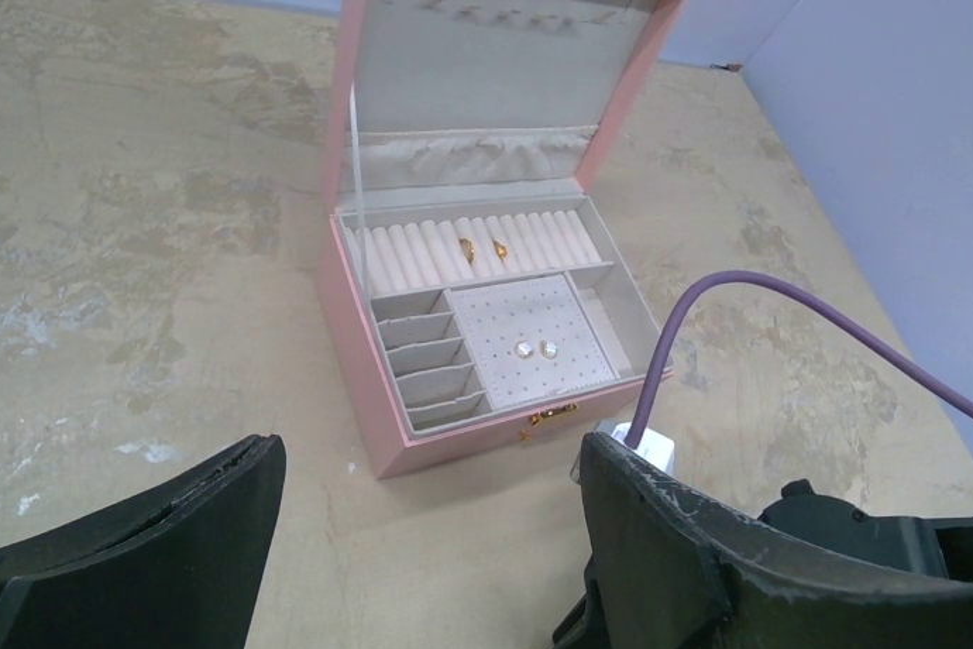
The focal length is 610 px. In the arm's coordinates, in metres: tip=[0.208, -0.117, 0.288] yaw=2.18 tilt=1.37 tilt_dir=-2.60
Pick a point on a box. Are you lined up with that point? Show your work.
Box: pixel (495, 330)
Going straight down, the gripper lands at: (298, 597)
Error right in the image: about 0.106 m
Error up in the image: about 0.173 m
Image right, in the arm's axes = (cos(yaw), sin(yaw)) = (cos(2.18), sin(2.18)) = (-0.572, 0.820)
Image up, in the arm's axes = (-sin(yaw), cos(yaw)) = (-0.820, -0.572)
Move = error right * image right + error up * image up = 0.106 * (-0.572, 0.820) + 0.173 * (-0.820, -0.572) = (-0.202, -0.012) m
Goal = tip + move = (0.208, -0.117) + (-0.202, -0.012) = (0.006, -0.129) m
Length of the move = sqrt((-0.202)^2 + (-0.012)^2) = 0.202 m
Lined up (within 0.02 m)? 0.202 >= 0.02, so no
